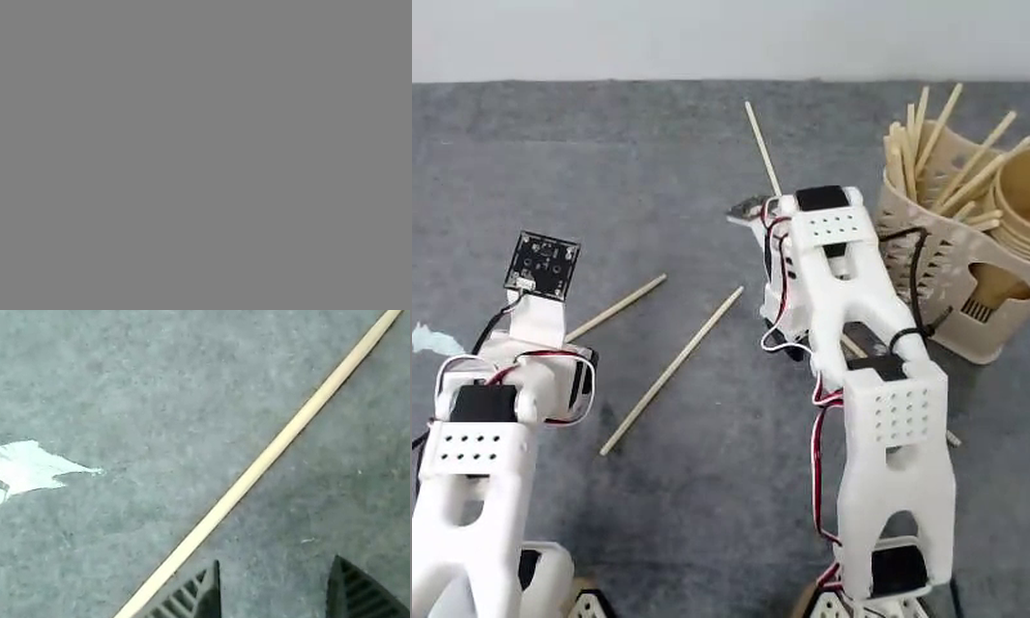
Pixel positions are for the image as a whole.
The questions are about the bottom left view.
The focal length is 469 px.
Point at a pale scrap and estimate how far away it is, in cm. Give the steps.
Pixel: (23, 468)
Edge pixels: (32, 440), (42, 488)
Apparent size = sqrt((42 - 32)^2 + (488 - 440)^2) = 49 px
Physical size ≈ 1.7 cm
Distance from the camera = focal length * physical size / apparent size = 469 * 1.7 / 49 = 16.3 cm
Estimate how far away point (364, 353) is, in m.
0.16
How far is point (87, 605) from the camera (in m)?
0.16
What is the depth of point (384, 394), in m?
0.16
